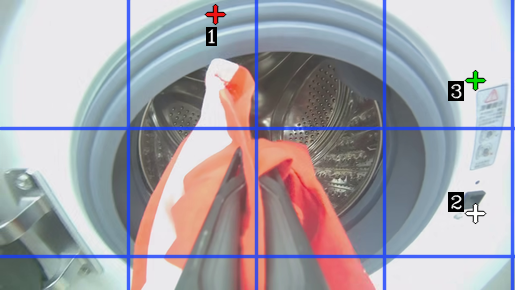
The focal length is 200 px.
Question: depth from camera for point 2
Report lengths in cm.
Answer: Approx. 20.4 cm.

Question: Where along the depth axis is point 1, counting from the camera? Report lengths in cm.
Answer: Approx. 12.2 cm.

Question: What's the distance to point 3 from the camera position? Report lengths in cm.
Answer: Approx. 14.1 cm.

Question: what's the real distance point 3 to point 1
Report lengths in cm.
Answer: Approx. 19.8 cm.

